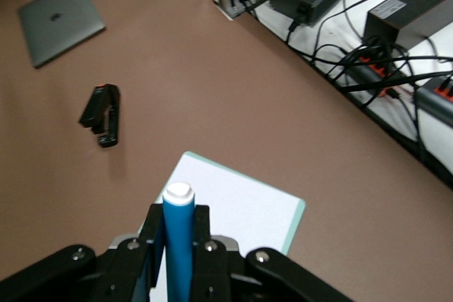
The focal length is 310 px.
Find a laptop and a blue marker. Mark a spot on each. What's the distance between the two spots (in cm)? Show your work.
Laptop: pixel (62, 18), depth: about 85.8 cm
Blue marker: pixel (179, 194), depth: about 14.3 cm
Gap across the image: about 48.7 cm
Depth gap = 85.8 - 14.3 = 71.5 cm
Straight-line distance = sqrt(gap across the image^2 + depth gap^2) = sqrt(48.7^2 + 71.5^2) = 86.5 cm
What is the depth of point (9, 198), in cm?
59.4
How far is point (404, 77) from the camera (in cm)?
46.8
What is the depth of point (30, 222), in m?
0.556
